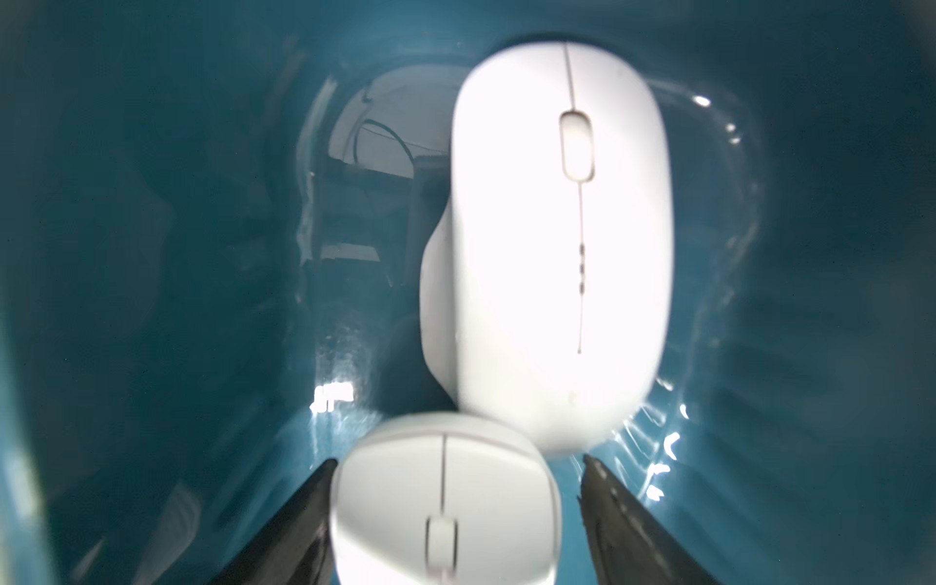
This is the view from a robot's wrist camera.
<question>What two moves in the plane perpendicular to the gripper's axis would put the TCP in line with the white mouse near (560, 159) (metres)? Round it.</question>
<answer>right: 0.02 and up: 0.08</answer>
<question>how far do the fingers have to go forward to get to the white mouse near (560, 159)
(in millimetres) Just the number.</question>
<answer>21</answer>
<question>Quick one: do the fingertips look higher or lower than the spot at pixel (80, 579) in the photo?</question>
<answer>higher</answer>
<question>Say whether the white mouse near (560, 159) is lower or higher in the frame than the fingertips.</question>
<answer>higher</answer>
